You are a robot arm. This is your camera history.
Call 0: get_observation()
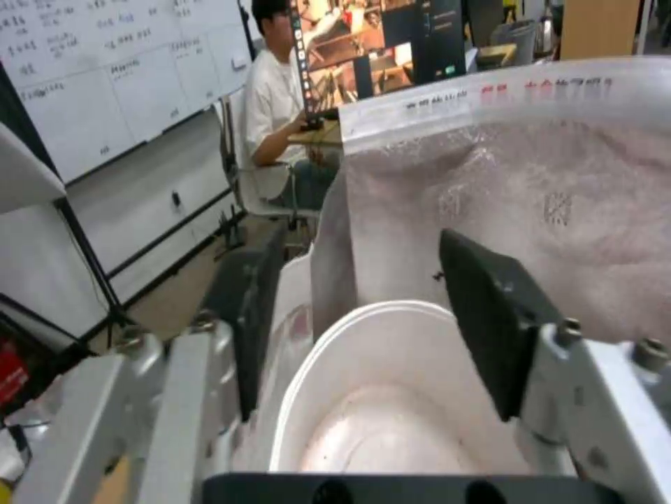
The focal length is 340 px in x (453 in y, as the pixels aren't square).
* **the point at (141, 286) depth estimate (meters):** 2.60
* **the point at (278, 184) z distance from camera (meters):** 1.90
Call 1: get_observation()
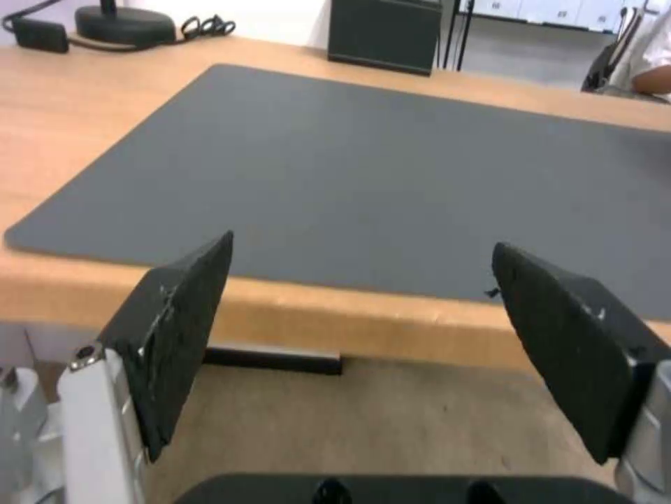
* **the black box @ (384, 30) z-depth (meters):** 0.63
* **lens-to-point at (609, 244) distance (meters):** 0.27
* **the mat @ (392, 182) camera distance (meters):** 0.30
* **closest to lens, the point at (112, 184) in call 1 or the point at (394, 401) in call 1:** point at (112, 184) in call 1
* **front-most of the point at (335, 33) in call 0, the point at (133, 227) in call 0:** point at (335, 33) in call 0
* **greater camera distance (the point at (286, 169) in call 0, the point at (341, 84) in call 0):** point at (286, 169) in call 0
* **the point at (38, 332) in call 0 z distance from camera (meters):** 2.15
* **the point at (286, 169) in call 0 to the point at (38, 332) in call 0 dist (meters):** 1.82
